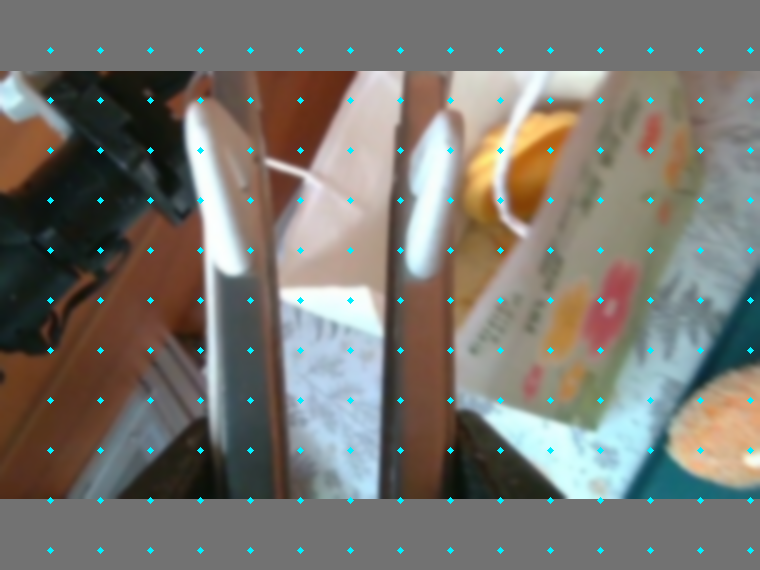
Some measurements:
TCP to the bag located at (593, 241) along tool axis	213 millimeters
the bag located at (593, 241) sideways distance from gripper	right: 143 millimeters
